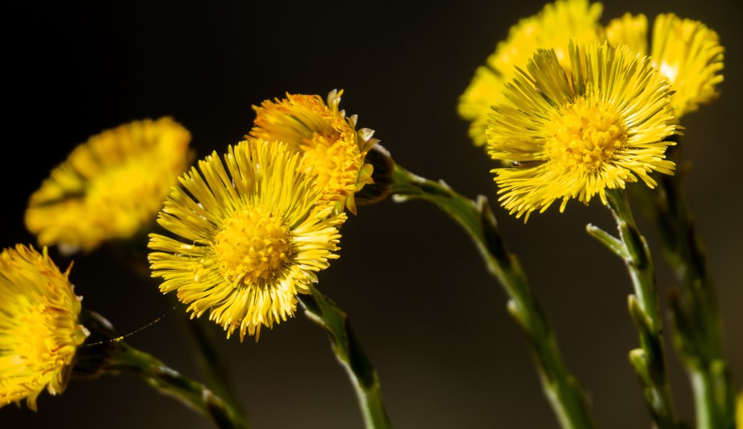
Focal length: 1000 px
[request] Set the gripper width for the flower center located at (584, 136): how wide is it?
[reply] Roughly 1.0 cm.
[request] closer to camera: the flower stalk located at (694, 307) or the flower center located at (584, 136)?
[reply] Going with the flower center.
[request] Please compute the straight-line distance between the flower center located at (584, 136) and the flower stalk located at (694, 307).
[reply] About 3.7 cm.
